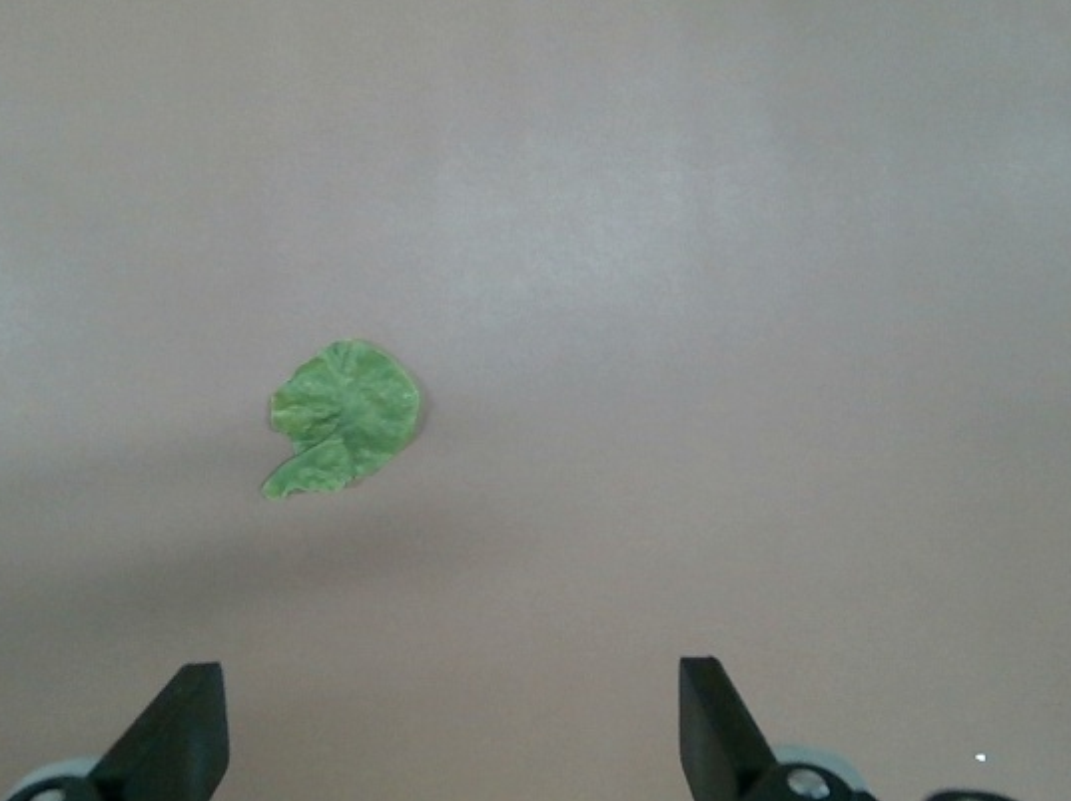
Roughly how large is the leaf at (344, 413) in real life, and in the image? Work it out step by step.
Real size ≈ 13.8 cm
Edge pixels: (269, 476), (401, 366)
Size in pixels = √((401 − 269)² + (476 − 366)²) = 172 px
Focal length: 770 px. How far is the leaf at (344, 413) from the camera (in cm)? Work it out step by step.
Depth = focal length × real size / size in pixels = 770 × 13.8 / 172 = 61.8 cm
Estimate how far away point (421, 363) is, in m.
0.62
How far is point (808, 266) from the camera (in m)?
0.63
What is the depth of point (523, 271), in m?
0.62
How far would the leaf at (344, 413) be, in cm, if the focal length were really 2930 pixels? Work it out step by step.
Depth = focal length × real size / size in pixels = 2930 × 13.8 / 172 = 235.1 cm
